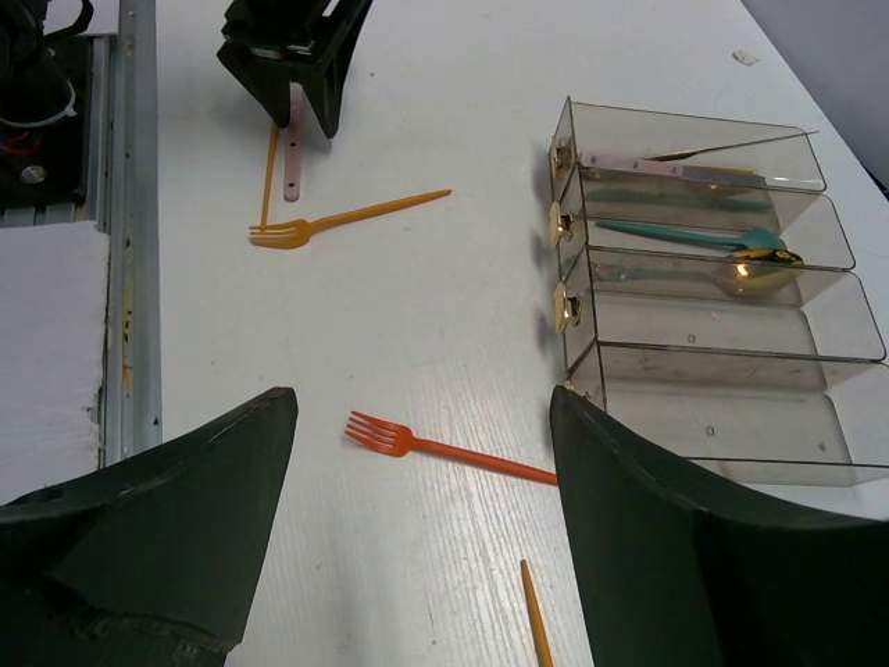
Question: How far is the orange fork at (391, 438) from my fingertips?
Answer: 24.2 cm

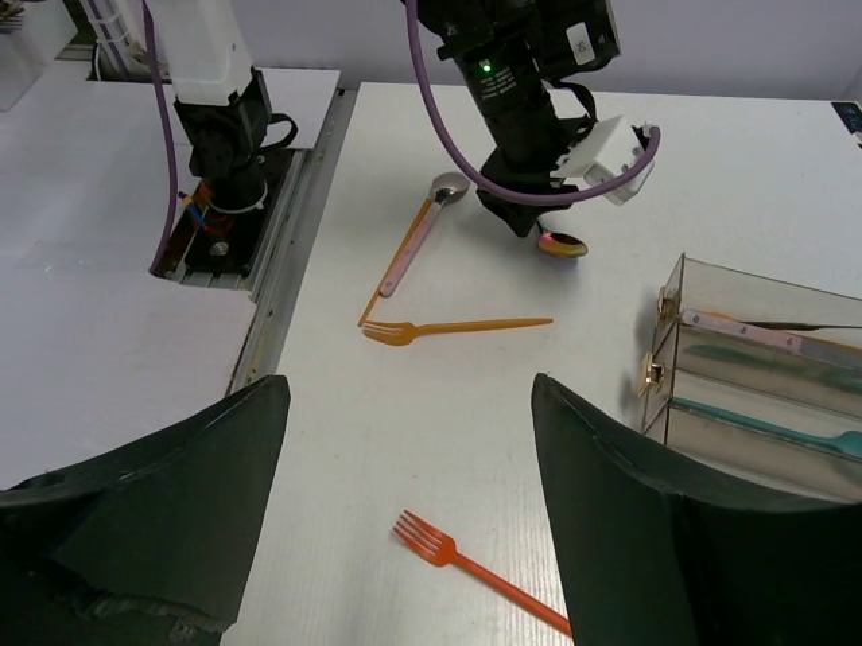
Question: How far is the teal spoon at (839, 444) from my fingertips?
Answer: 44.2 cm

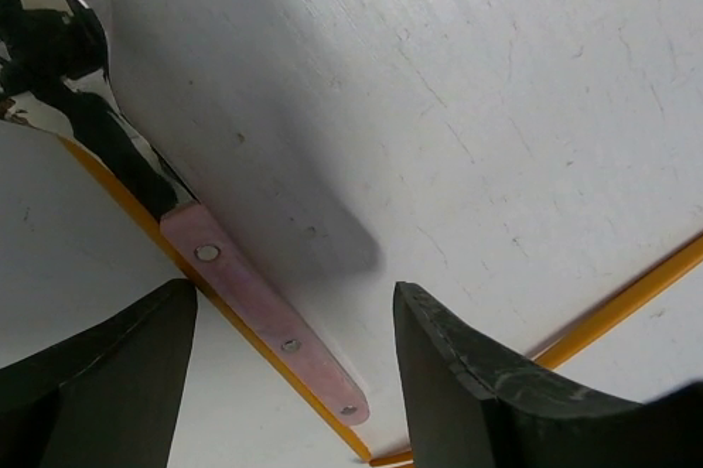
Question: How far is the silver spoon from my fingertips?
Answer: 8.4 cm

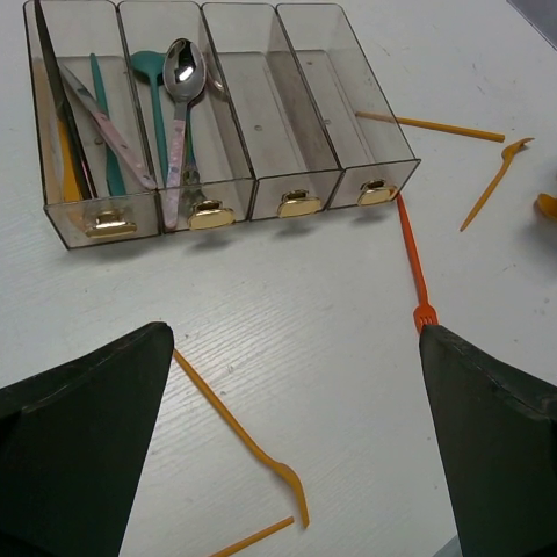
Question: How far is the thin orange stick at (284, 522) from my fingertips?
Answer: 24.1 cm

